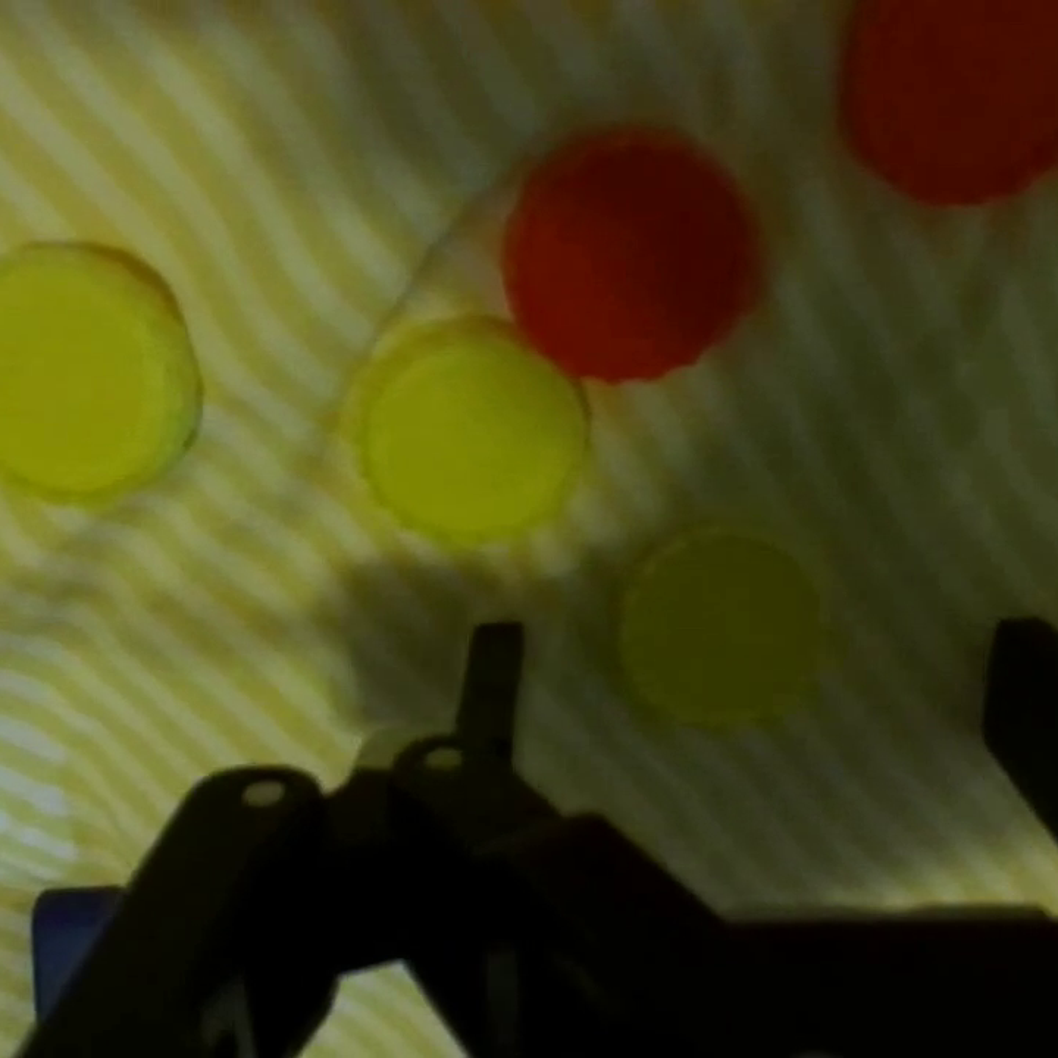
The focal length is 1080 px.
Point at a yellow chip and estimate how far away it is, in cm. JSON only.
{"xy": [725, 623], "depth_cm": 15.8}
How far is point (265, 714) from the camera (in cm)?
16.7
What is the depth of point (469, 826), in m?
0.11
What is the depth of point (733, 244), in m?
0.13
